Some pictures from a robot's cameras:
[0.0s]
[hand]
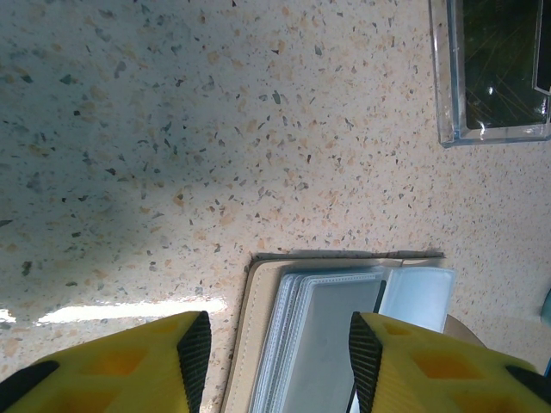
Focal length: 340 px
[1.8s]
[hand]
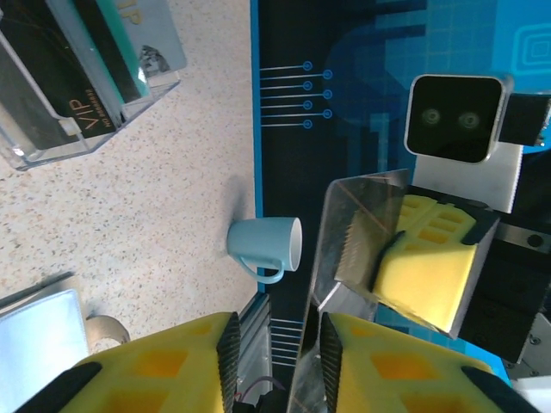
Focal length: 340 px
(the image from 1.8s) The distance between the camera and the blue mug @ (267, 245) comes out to 0.49 m.
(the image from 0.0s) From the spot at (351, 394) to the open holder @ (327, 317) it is 0.06 m.
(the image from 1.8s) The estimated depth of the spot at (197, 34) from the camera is 0.42 m.
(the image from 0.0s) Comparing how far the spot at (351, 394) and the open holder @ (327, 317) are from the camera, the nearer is the open holder @ (327, 317).
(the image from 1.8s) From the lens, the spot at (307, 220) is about 0.70 m away.
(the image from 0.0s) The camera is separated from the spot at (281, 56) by 0.12 m.
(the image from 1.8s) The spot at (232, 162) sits 0.54 m from the camera.
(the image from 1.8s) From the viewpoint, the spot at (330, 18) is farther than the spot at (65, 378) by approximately 0.57 m.
